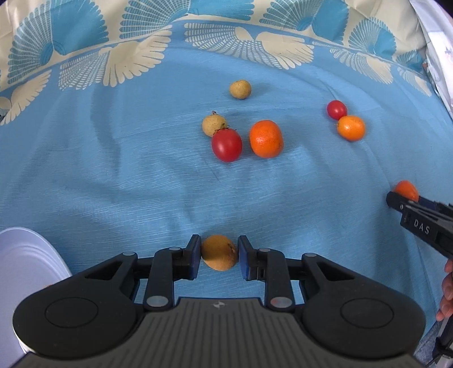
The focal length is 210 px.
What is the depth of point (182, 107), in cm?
24.0
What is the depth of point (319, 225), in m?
0.176
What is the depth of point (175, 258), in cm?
10.0
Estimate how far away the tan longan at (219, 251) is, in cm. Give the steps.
True span ≈ 2.6 cm
Edges: (219, 234), (219, 271)
Apparent span = 271 - 234 = 37 px
Distance from the camera = focal length × true span / apparent span = 210 × 2.6 / 37 = 14.8 cm
